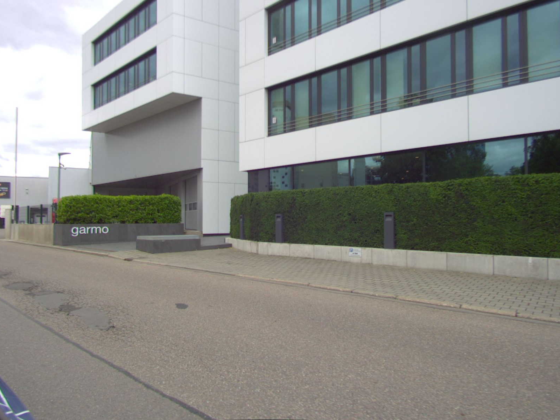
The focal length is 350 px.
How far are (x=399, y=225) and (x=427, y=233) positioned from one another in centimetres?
77

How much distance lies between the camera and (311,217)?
1148 centimetres

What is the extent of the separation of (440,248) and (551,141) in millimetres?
23152

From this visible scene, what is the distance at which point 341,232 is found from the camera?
10.8 metres

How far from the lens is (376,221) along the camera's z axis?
10.1 meters

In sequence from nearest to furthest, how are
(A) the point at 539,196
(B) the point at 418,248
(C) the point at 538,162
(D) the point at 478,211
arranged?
(A) the point at 539,196 < (D) the point at 478,211 < (B) the point at 418,248 < (C) the point at 538,162

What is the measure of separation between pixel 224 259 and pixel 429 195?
21.6ft

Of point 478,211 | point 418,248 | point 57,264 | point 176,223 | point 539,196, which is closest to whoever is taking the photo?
point 539,196

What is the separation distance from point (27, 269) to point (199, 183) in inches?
486

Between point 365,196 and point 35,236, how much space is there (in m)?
19.4

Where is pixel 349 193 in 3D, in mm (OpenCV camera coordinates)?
(2119, -497, 10733)

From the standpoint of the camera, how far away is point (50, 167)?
177 feet

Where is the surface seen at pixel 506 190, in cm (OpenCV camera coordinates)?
(515, -43, 809)

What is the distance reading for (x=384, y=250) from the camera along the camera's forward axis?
9784mm

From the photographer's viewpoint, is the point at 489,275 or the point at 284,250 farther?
the point at 284,250

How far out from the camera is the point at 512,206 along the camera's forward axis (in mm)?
7968

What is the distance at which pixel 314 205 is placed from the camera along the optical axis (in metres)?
11.4

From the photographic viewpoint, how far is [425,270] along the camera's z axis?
8866 millimetres

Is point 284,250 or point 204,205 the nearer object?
point 284,250

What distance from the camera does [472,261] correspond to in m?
8.42

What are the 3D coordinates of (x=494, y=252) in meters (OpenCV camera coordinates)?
(5.03, 0.97, 8.32)

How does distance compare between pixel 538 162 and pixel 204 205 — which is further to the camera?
pixel 538 162

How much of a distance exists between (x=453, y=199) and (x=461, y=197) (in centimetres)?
20
